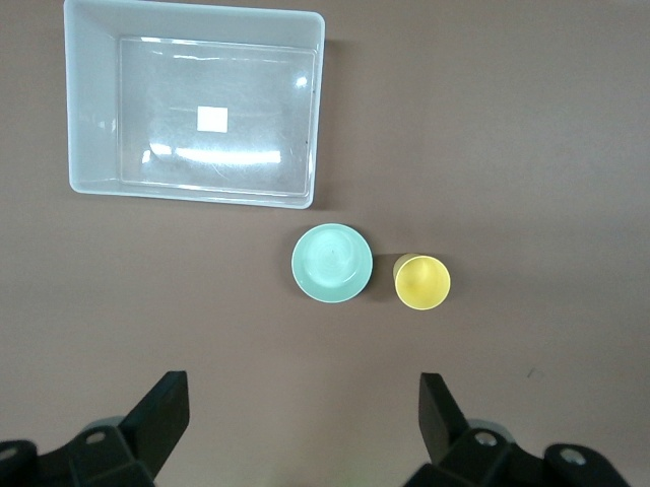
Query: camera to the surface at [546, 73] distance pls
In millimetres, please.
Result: 581 mm.
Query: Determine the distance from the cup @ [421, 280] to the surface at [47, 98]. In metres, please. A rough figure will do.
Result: 0.63 m.
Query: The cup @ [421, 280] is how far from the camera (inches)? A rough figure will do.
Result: 24 in.
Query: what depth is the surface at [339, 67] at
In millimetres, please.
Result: 581 mm.
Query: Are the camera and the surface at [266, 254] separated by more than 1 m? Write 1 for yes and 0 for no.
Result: 0
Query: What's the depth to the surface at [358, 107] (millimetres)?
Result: 590 mm.
